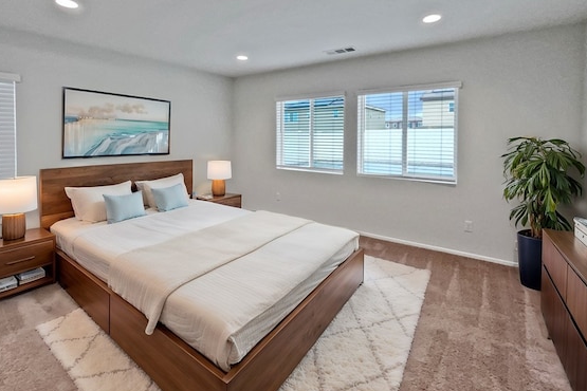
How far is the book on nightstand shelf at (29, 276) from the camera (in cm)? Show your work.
Endpoints: (17, 280), (45, 271)
Physical span ≈ 27.5 cm
Span in the image = √((45 - 17)² + (280 - 271)²) = 29 px
Focal length ≈ 310 px
Distance = focal length · physical span / span in the image = 310 · 27.5 / 29 = 294.0 cm
